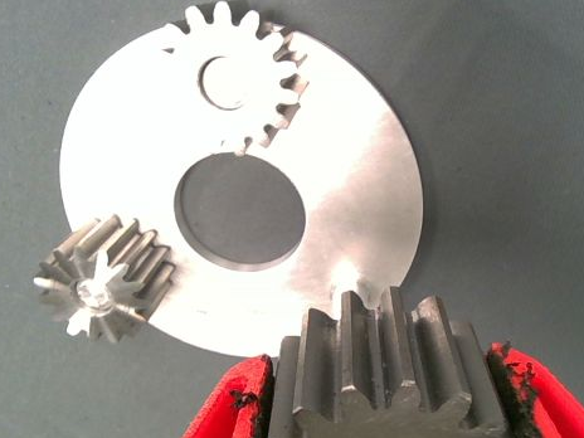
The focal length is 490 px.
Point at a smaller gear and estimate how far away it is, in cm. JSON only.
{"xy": [243, 66], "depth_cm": 15.5}
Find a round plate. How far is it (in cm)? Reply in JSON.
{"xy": [134, 137], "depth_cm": 16.9}
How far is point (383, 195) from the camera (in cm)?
17.6
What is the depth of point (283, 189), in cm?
18.2
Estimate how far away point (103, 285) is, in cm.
16.7
